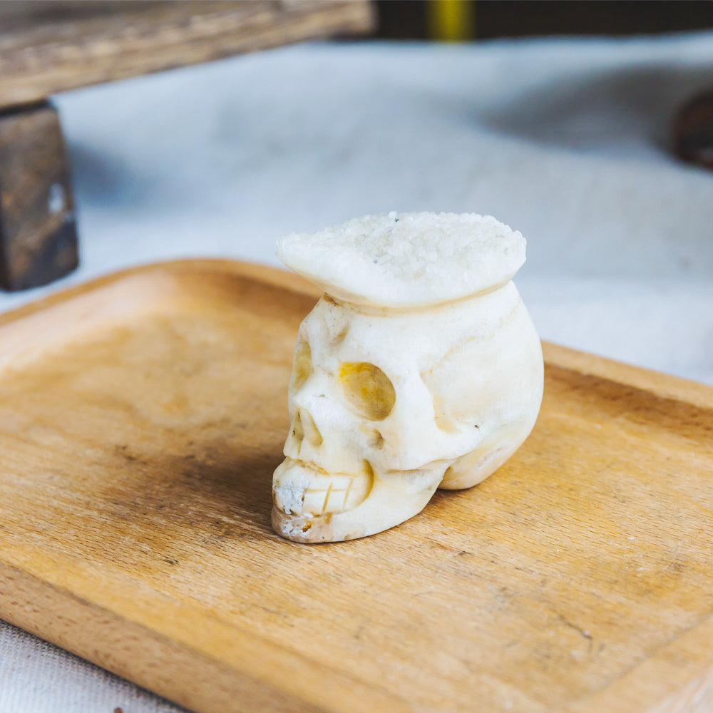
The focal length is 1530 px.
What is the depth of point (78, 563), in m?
0.302
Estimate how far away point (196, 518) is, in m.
0.321
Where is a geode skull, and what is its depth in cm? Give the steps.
Pixel: (403, 370)
Endpoints: (335, 538), (466, 216)
Apparent size = sqrt((466 - 335)^2 + (538 - 216)^2) = 348 px
True size: about 7.0 cm
Distance = focal length * true size / apparent size = 1530 * 7.0 / 348 = 30.8 cm
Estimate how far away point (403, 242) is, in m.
0.309
